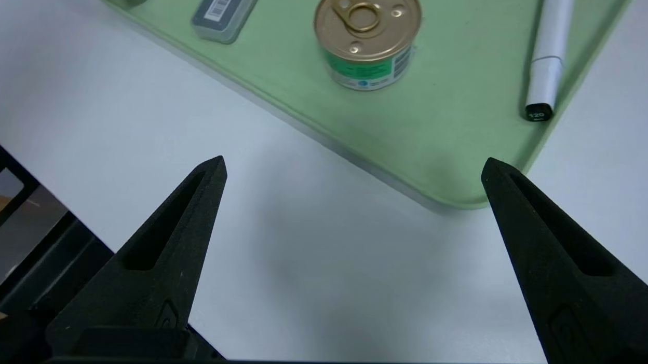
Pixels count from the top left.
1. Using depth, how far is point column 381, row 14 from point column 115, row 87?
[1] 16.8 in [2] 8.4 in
2
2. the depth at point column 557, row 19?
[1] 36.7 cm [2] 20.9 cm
2
